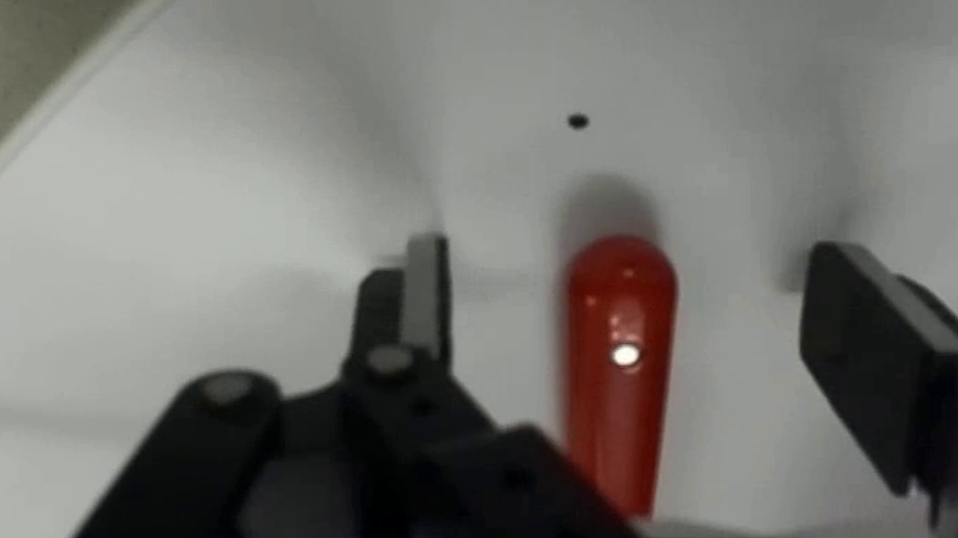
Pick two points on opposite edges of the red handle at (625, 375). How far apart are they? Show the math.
Real span ≈ 1.7 cm
Opposite edges: (563, 372), (669, 378)
Apparent span = √((669 − 563)² + (378 − 372)²) = 106 px
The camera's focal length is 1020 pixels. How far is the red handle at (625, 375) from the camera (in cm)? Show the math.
Depth = focal length × real span / apparent span = 1020 × 1.7 / 106 = 16.4 cm
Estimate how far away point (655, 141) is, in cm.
15.5
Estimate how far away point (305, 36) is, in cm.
14.6
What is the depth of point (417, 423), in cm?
11.1
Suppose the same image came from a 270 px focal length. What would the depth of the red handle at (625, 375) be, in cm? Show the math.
Depth = focal length × real span / apparent span = 270 × 1.7 / 106 = 4.3 cm
